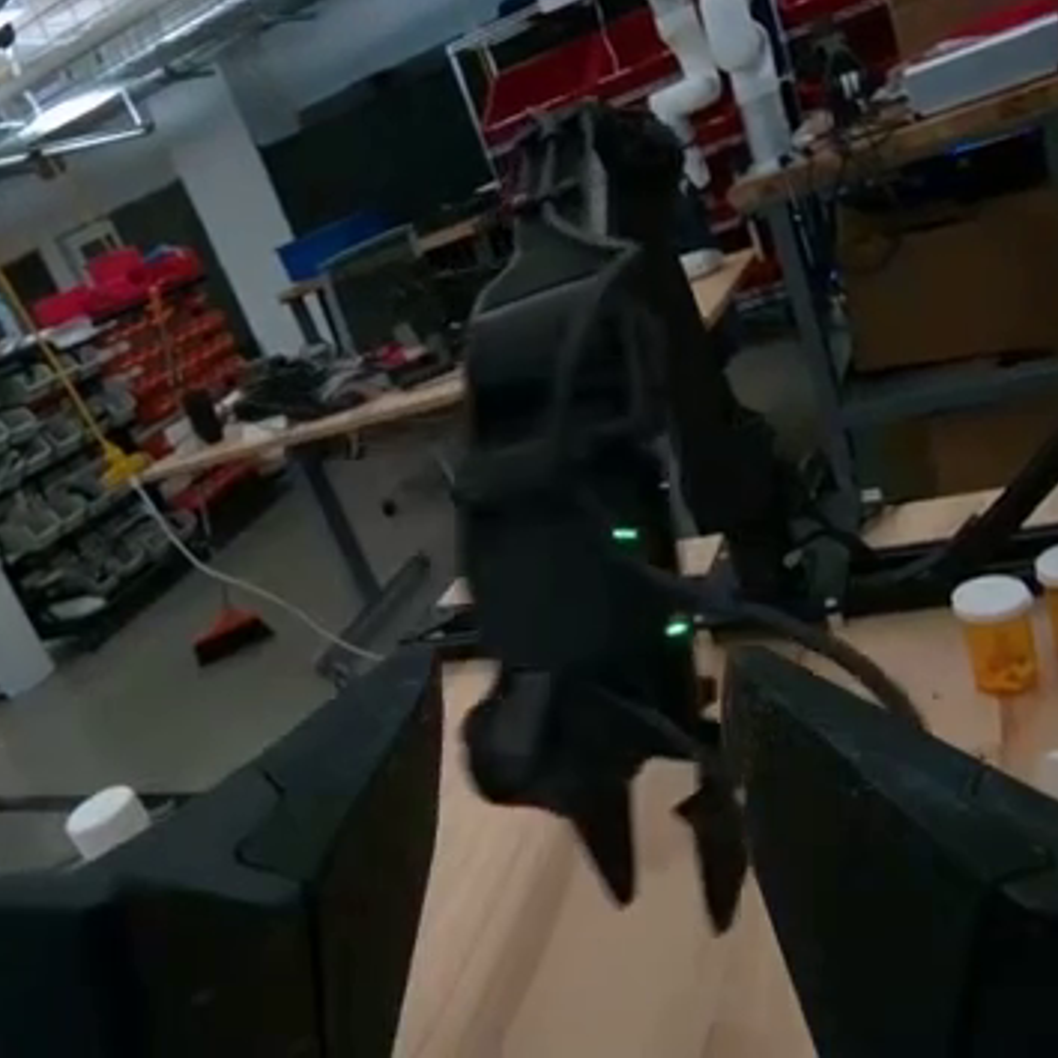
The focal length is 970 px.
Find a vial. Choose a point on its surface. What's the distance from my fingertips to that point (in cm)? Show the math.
Where the fingertips would meet: at (598, 697), depth ≈ 11.0 cm
Vial: at (990, 599), depth ≈ 62.5 cm
Ahead = object depth − fingertip depth = 62.5 − 11.0 = 51.5 cm
Right of the fingertips ≈ 30.3 cm
Down from the fingertips ≈ 2.7 cm
Straight-line distance = √(ahead² + right² + down²) = √(51.5² + 30.3² + 2.7²) = 59.8 cm
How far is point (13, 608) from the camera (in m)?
3.744
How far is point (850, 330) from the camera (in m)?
2.388
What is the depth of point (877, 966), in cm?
7.3
